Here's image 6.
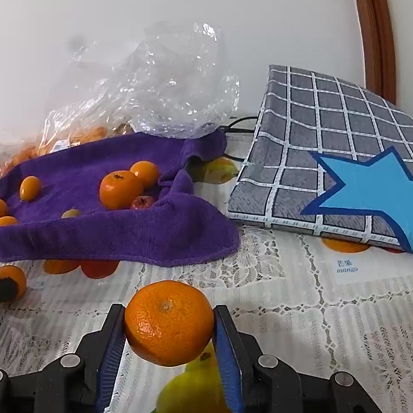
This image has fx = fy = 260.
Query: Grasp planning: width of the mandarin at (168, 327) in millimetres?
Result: The width across the mandarin at (168, 327) works out to 38 mm.
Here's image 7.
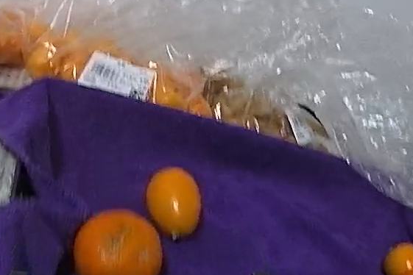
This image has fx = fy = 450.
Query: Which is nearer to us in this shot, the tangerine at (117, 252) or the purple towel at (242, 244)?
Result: In this photo, of the tangerine at (117, 252) and the purple towel at (242, 244), the one closer to the camera is the tangerine.
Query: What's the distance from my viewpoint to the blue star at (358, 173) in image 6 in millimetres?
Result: The estimated depth of the blue star at (358, 173) in image 6 from the camera is 193 mm.
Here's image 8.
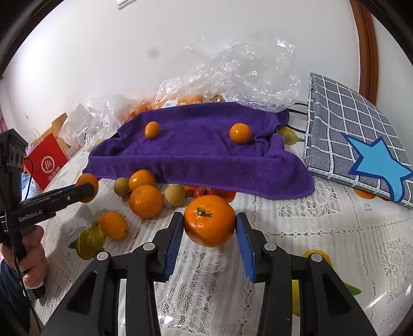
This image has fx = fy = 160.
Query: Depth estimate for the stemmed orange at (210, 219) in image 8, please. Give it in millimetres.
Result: From where the picture was taken, the stemmed orange at (210, 219) in image 8 is about 102 mm away.
